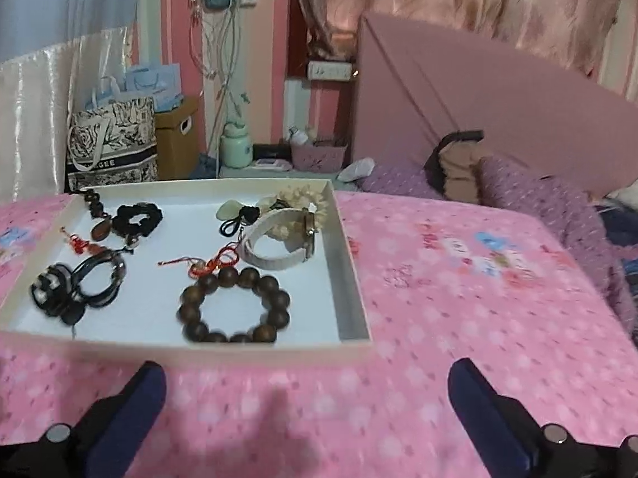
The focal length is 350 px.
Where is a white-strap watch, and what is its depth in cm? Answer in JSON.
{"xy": [277, 218], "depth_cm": 35.4}
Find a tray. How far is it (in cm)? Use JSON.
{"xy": [141, 326], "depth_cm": 27.2}
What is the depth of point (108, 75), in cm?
96.5
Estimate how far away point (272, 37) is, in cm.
98.1
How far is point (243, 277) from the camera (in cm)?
30.9
